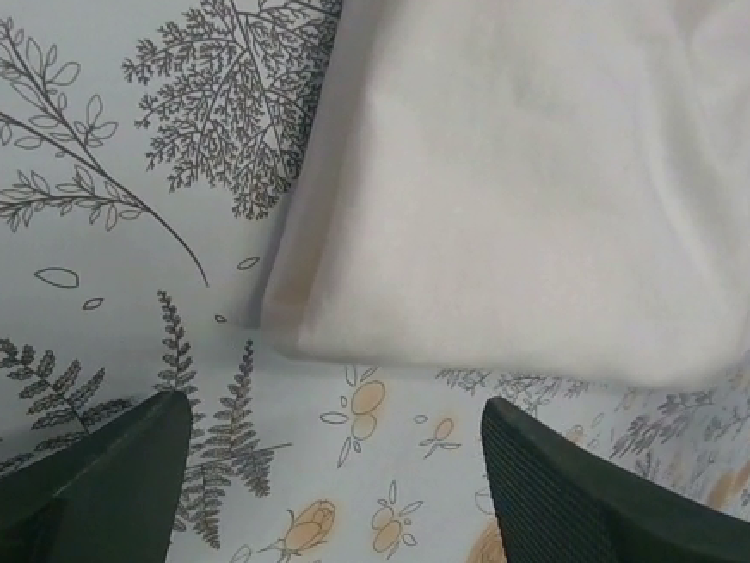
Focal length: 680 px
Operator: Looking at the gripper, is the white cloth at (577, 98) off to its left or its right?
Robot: right
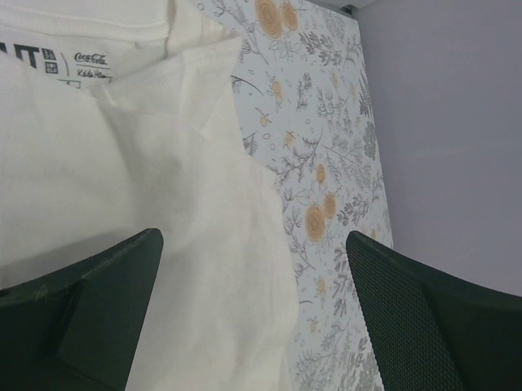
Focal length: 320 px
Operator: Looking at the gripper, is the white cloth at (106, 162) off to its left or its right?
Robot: left
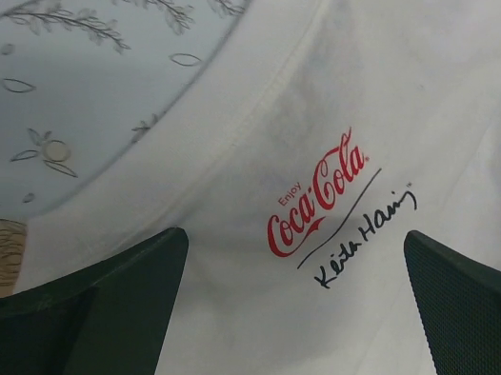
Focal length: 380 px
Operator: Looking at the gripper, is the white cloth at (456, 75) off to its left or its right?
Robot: right
